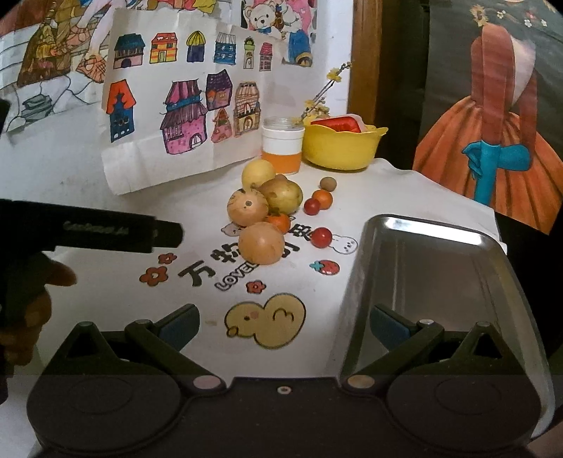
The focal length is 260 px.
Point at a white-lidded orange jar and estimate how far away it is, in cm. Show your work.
Position in the image: (282, 137)
Edge pixels: (262, 143), (301, 148)
Apparent size = sqrt((301 - 262)^2 + (148 - 143)^2) = 39 px
Actual size ≈ 7.6 cm
Depth = focal length * actual size / apparent size = 260 * 7.6 / 39 = 50.7 cm
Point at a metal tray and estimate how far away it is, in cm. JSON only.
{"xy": [452, 276], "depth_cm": 26.3}
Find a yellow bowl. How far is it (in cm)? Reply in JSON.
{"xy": [329, 148], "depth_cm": 50.5}
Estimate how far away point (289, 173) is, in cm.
51.3
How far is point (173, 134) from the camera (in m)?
0.340
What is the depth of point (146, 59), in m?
0.249
